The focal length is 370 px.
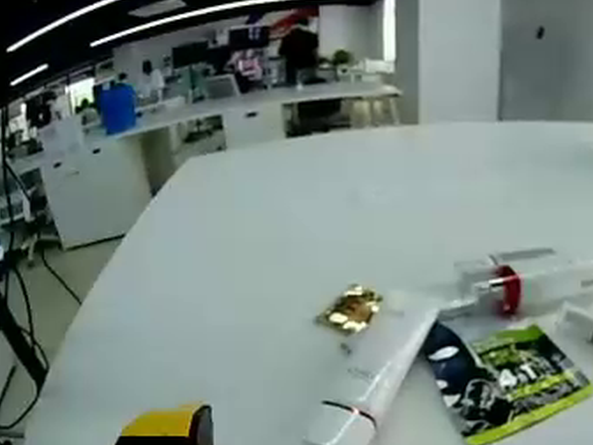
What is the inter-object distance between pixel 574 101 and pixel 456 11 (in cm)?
121.9

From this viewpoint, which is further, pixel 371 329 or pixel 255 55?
pixel 255 55

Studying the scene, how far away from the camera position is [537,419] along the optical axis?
0.656ft

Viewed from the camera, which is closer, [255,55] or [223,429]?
[223,429]

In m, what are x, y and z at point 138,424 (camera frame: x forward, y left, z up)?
(0.094, 0.052, -0.057)

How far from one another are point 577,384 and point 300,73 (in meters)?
3.798

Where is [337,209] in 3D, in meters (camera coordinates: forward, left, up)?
(0.608, -0.068, 0.021)

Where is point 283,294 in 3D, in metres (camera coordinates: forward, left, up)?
(0.418, 0.016, -0.079)

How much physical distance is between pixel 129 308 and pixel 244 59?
193.71 inches

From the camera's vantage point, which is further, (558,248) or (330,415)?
(558,248)

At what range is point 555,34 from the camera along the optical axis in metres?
2.307

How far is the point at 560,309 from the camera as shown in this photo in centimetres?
29.5

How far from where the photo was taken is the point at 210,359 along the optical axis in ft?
1.113

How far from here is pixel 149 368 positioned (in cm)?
34.1

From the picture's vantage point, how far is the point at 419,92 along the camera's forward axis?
8.611ft

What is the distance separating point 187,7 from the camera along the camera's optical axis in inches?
208.12

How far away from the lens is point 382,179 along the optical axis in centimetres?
71.2

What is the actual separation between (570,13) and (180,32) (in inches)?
213.59

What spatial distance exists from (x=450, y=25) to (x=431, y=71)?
0.406 meters

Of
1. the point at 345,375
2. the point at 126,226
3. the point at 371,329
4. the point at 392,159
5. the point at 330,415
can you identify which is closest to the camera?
the point at 330,415

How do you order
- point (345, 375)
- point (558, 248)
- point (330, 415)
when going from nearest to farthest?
point (330, 415) < point (345, 375) < point (558, 248)

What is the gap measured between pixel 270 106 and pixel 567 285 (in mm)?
2284

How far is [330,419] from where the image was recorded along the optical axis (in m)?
0.225
